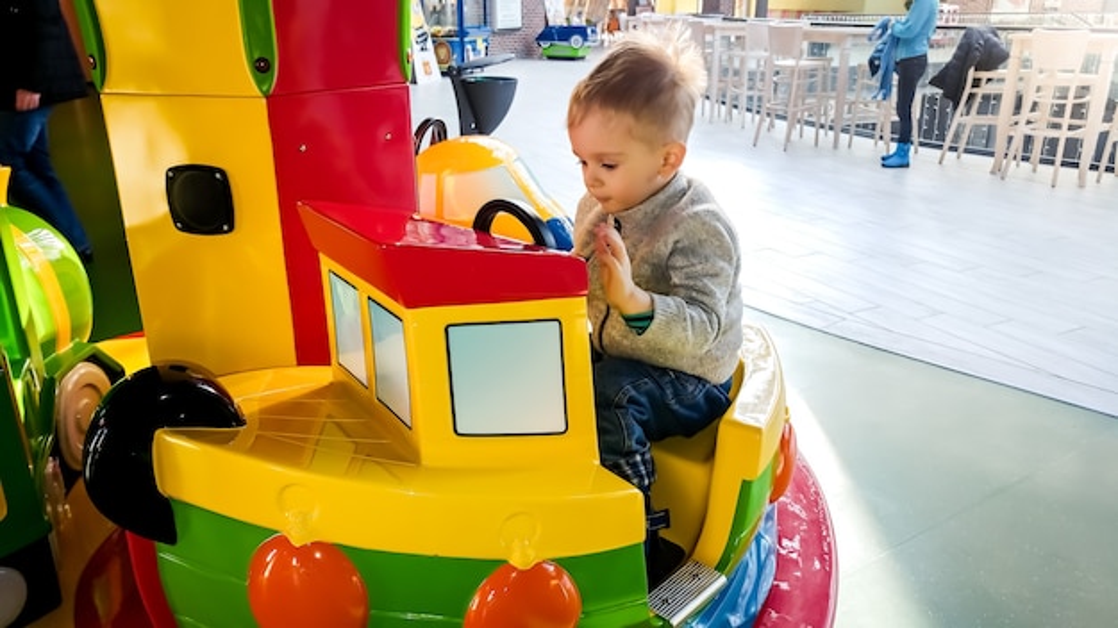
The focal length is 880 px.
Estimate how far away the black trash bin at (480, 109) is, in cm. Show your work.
Endpoints: (451, 83), (517, 83)
Physical span ≈ 21.9 cm
Span in pixels = 517 - 451 = 66 px
Distance from the camera = focal length · physical span / span in pixels = 880 · 21.9 / 66 = 292.0 cm
